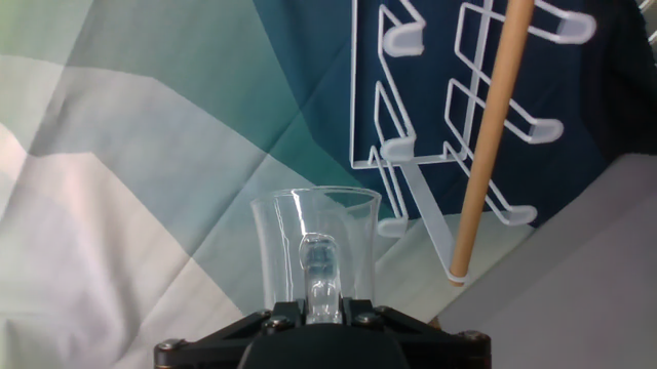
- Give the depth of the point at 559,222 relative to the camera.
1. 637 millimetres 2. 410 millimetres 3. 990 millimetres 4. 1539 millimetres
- 1
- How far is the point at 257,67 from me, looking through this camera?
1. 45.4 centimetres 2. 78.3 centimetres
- 1
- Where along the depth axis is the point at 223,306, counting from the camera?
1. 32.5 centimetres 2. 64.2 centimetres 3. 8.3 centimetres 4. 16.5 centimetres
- 2
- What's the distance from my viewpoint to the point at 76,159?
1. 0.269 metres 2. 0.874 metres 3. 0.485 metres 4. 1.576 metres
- 3
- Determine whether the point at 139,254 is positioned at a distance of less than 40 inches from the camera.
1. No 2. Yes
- 2
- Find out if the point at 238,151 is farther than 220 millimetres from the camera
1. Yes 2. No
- 1
